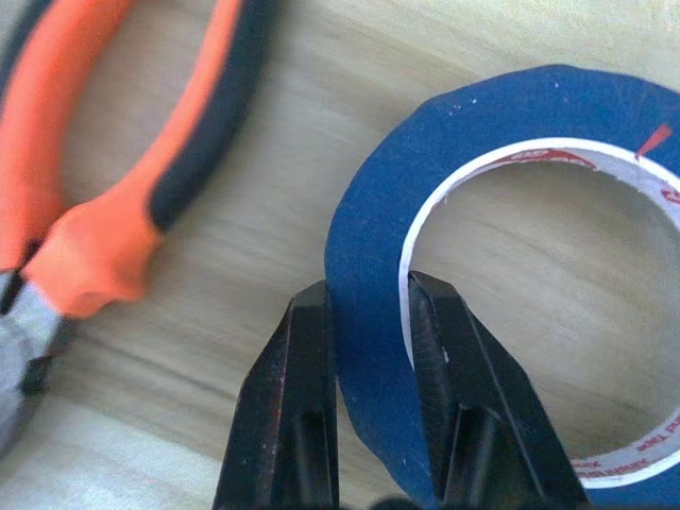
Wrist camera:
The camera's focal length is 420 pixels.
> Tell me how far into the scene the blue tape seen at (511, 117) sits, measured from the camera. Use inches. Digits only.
3.7
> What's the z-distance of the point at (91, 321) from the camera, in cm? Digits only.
10.3
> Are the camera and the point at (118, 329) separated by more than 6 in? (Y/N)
N
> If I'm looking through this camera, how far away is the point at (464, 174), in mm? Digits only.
94
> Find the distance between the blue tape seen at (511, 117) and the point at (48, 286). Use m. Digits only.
0.107
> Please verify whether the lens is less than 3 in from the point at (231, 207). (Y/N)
N
